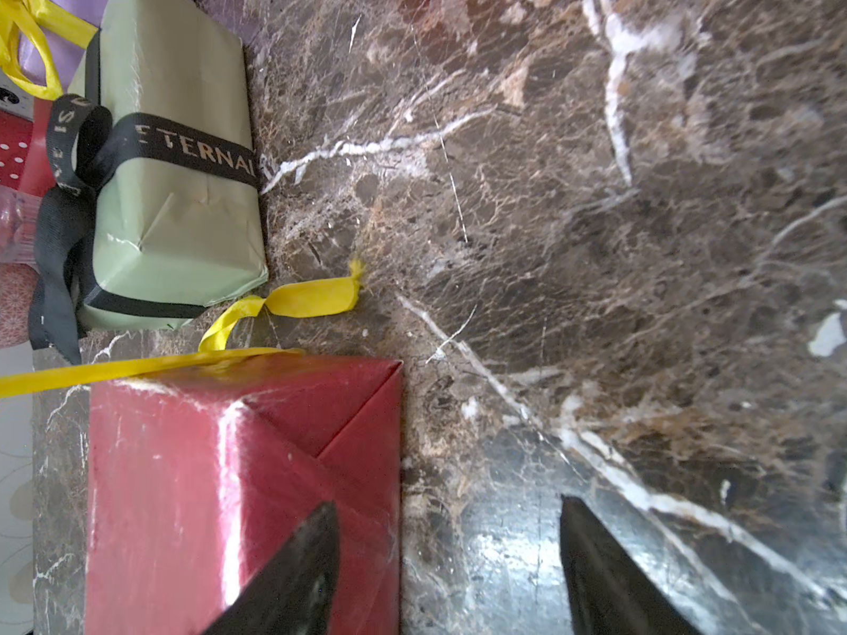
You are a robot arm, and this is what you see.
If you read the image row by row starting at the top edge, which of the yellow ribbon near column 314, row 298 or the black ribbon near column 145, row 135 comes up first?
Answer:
the black ribbon
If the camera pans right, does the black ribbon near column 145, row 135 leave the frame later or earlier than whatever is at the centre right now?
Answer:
earlier
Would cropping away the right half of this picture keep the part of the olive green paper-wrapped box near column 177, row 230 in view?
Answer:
yes
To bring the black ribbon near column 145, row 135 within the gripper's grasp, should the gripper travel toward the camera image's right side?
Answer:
no
